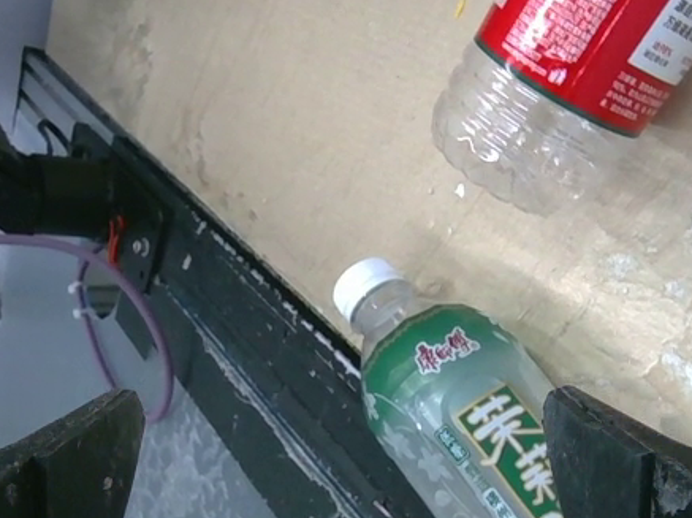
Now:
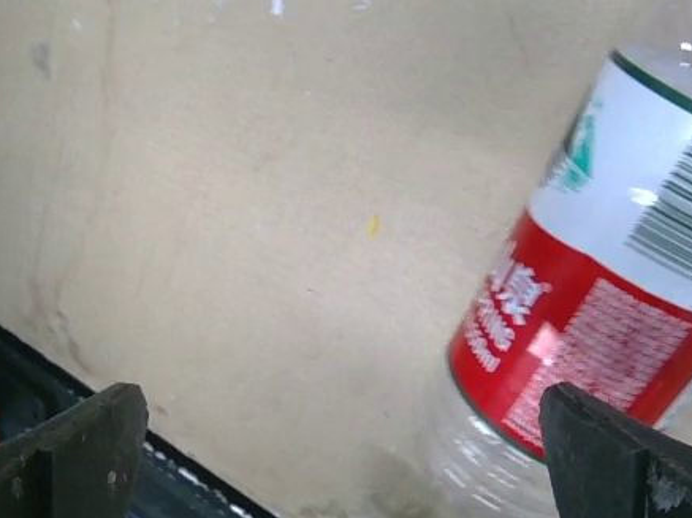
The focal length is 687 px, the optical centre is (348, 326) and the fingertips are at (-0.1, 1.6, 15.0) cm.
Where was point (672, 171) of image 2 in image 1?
out of view
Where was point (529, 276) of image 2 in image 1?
out of view
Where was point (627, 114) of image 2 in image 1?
out of view
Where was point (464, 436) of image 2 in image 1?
[483, 88]
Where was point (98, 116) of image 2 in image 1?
out of view
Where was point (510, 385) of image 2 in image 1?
[514, 12]
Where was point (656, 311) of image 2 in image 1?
out of view
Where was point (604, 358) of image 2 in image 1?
out of view
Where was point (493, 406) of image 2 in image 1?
[497, 38]
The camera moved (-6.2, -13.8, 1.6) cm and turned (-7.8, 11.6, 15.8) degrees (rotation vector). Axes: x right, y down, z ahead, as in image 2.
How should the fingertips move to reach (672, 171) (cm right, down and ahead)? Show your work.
Match in image 1: out of view, so can't triangulate
Depth by eye ≈ 13.5 cm
Right of the camera = (x - centre x) × depth / focal length = (672 - 348) × 13.5 / 687 = 6.4 cm
Down from the camera = (y - centre y) × depth / focal length = (171 - 326) × 13.5 / 687 = -3.0 cm
From the fingertips = (right, down, depth) - fingertips = (6.4, -3.0, 13.5) - (-0.1, 1.6, 15.0) = (6.5, -4.6, -1.5) cm
Between the fingers? no
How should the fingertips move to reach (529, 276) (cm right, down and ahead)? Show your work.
Match in image 1: out of view, so can't triangulate
Depth by eye ≈ 16.5 cm
Right of the camera = (x - centre x) × depth / focal length = (529 - 348) × 16.5 / 687 = 4.3 cm
Down from the camera = (y - centre y) × depth / focal length = (276 - 326) × 16.5 / 687 = -1.2 cm
From the fingertips = (right, down, depth) - fingertips = (4.3, -1.2, 16.5) - (-0.1, 1.6, 15.0) = (4.4, -2.8, 1.5) cm
Between the fingers? no
